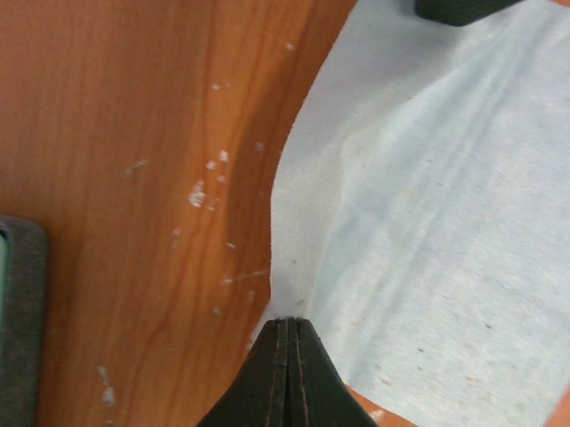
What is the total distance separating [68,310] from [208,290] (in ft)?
0.18

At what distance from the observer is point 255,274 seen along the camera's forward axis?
121 millimetres

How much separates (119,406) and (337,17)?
0.16m

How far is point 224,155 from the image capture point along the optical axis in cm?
12.1

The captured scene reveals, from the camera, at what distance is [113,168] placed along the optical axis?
4.94 inches

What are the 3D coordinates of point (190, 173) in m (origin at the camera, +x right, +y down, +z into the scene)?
(-0.032, -0.015, 0.122)

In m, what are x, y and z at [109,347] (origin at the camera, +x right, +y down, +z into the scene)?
(-0.064, 0.049, 0.127)

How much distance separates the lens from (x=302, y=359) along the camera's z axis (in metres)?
0.07

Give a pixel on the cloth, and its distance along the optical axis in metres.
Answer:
(427, 223), 0.113 metres

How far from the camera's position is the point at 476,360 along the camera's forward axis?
0.11 m

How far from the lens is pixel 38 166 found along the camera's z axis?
0.13m

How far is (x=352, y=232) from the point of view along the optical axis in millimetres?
116

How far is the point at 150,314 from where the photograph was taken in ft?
0.41

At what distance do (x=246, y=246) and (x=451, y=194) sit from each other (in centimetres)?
7.0

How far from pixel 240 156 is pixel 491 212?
3.32 inches
